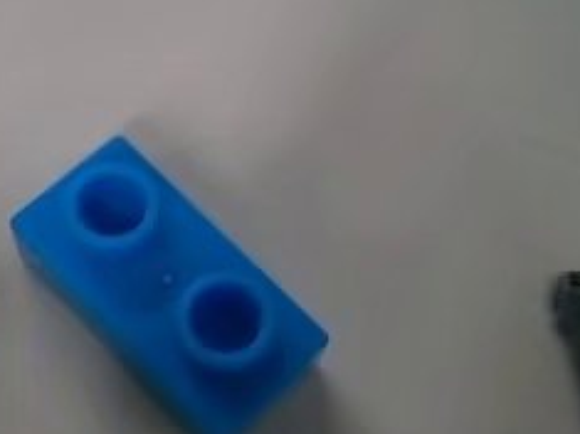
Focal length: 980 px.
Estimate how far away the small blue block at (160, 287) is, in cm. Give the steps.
Real size ~ 2.9 cm
Endpoints: (57, 184), (274, 400)
Size in the image = sqrt((274 - 57)**2 + (400 - 184)**2) = 306 px
Depth = focal length * real size / size in the image = 980 * 2.9 / 306 = 9.3 cm
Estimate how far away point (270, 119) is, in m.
0.112
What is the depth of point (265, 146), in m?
0.111
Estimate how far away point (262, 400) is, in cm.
8.8
